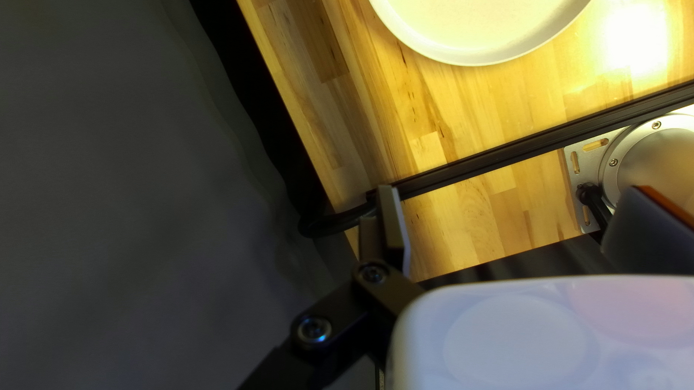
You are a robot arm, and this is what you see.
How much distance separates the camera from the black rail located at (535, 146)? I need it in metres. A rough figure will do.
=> 0.45 metres, roughly.
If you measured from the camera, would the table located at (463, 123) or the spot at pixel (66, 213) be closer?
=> The spot at pixel (66, 213) is nearer.
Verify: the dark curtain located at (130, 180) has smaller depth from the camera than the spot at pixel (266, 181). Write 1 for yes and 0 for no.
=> 1
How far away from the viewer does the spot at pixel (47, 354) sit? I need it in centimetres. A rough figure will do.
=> Close to 27 centimetres.
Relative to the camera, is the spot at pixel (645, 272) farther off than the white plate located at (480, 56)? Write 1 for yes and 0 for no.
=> 0
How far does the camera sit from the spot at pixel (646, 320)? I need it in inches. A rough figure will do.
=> 3 inches.
